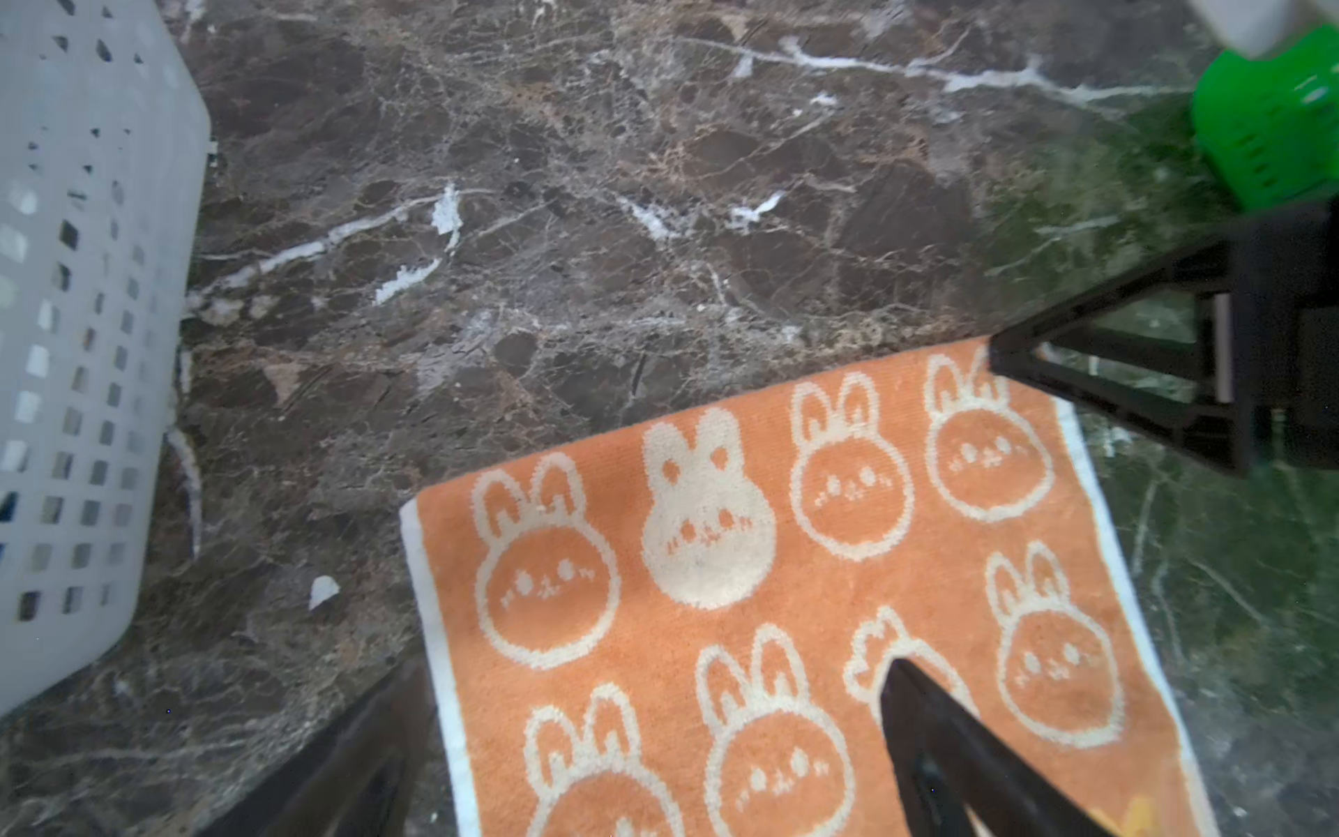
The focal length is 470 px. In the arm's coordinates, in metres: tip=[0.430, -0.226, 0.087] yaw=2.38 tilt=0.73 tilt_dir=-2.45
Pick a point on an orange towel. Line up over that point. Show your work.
Orange towel: pixel (676, 585)
Going straight down, the gripper lands at: (626, 630)
Gap right in the picture ≈ 0.017 m
Gap up in the picture ≈ 0.014 m
Picture right, in the arm's axes = (cos(yaw), sin(yaw)) = (cos(2.38), sin(2.38)) = (-0.724, 0.690)
Picture up, in the arm's axes = (-sin(yaw), cos(yaw)) = (-0.690, -0.724)
Move = gap right * picture right + gap up * picture up = 0.017 * (-0.724, 0.690) + 0.014 * (-0.690, -0.724) = (-0.022, 0.002) m
Target = tip + move = (0.430, -0.226) + (-0.022, 0.002) = (0.408, -0.224) m
Distance to move = sqrt((-0.022)^2 + 0.002^2) = 0.022 m
Lined up already (within 0.02 m)? 0.022 >= 0.02, so no
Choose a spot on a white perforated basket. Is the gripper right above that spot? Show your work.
White perforated basket: pixel (104, 120)
Going straight down, the gripper lands at: (626, 630)
Gap right in the picture ≈ -0.152 m
Gap up in the picture ≈ 0.136 m
Picture right, in the arm's axes = (cos(yaw), sin(yaw)) = (cos(2.38), sin(2.38)) = (-0.724, 0.690)
Picture up, in the arm's axes = (-sin(yaw), cos(yaw)) = (-0.690, -0.724)
Move = gap right * picture right + gap up * picture up = -0.152 * (-0.724, 0.690) + 0.136 * (-0.690, -0.724) = (0.016, -0.203) m
Target = tip + move = (0.430, -0.226) + (0.016, -0.203) = (0.446, -0.429) m
Distance to move = sqrt(0.016^2 + (-0.203)^2) = 0.204 m
Lined up (within 0.02 m)? 0.204 >= 0.02, so no
